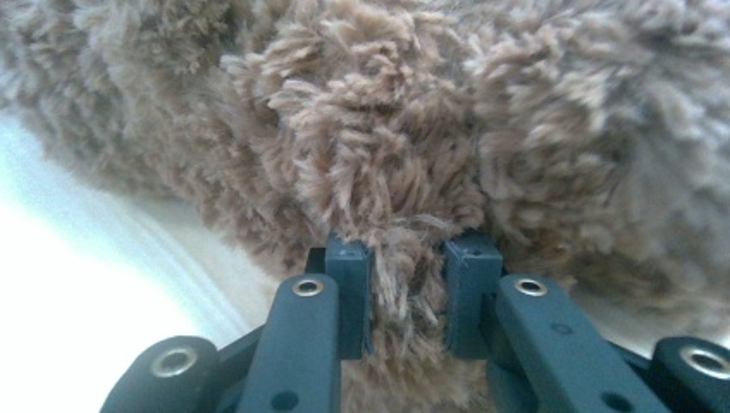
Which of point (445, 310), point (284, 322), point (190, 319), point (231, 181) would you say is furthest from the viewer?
point (190, 319)

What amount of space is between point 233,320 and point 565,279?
0.11 m

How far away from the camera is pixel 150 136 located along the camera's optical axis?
12.6 centimetres

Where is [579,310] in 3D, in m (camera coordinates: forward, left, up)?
(0.066, -0.038, -0.019)

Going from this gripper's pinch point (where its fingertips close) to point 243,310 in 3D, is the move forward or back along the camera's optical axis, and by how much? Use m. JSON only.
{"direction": "forward", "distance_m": 0.032}

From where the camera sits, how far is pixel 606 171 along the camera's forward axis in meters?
0.07

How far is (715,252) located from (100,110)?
0.572ft

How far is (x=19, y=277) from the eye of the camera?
15.1cm

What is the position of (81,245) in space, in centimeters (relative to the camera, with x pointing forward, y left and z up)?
(16.3, 12.4, -1.7)

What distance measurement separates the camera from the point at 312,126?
0.276ft

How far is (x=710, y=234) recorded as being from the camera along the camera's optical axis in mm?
68

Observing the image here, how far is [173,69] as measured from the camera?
102 mm

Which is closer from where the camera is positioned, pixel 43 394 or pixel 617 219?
pixel 617 219

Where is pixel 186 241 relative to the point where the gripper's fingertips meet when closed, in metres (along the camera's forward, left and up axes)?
(0.054, 0.088, -0.009)

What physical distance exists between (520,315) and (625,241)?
30 millimetres

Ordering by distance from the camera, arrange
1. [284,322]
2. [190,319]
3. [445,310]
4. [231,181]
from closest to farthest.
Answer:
[284,322], [445,310], [231,181], [190,319]

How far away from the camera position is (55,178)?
0.627ft

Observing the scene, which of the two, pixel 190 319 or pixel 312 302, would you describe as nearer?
pixel 312 302

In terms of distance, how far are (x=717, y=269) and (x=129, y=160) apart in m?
0.18

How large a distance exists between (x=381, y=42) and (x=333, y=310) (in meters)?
0.06

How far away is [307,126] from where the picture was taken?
0.09 m

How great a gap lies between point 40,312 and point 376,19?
161 mm

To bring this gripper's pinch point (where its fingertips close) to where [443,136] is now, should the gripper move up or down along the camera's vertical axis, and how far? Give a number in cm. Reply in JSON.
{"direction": "up", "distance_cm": 2.2}

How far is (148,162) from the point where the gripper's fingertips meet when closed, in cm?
9.6

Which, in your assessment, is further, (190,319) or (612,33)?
(190,319)

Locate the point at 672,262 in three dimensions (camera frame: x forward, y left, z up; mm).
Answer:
(73, -60, -11)

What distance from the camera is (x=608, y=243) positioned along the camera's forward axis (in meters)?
0.08
